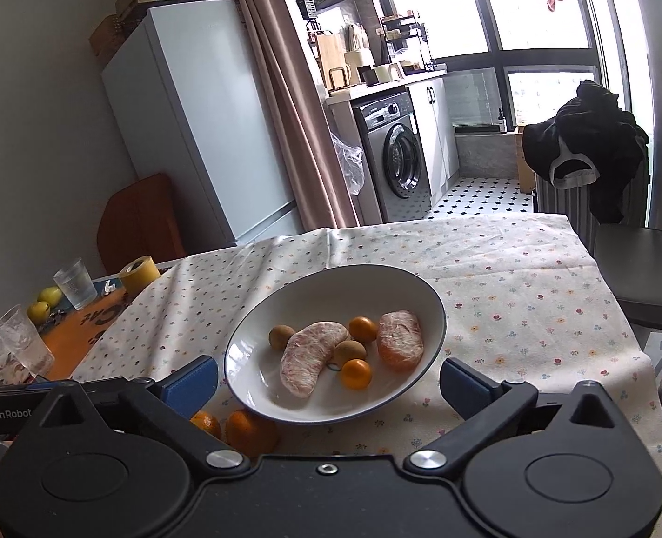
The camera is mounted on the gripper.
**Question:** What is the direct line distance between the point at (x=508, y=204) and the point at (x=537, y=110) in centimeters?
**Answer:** 89

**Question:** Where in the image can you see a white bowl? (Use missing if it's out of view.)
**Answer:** (x=317, y=285)

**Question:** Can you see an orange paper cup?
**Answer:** No

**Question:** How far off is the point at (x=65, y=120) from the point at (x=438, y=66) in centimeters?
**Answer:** 253

